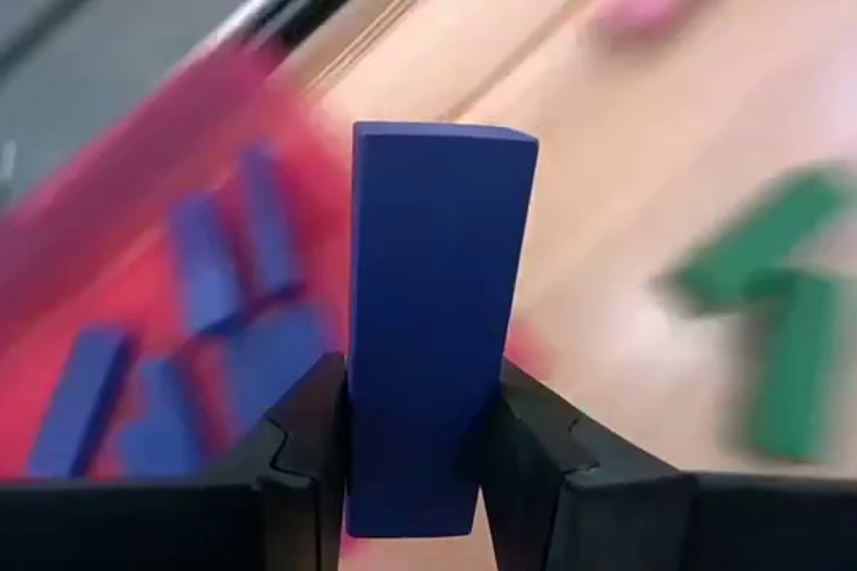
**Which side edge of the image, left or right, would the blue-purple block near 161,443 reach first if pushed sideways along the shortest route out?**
left

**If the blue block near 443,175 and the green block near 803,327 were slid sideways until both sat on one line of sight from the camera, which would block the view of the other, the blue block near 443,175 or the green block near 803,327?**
the blue block

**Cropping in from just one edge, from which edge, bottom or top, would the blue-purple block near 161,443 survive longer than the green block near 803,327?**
top

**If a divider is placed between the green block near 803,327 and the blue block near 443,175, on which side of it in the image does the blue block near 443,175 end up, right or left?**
left

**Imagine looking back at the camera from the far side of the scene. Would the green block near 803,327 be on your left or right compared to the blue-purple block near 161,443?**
left

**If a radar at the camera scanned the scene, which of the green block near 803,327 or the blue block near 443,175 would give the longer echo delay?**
the green block

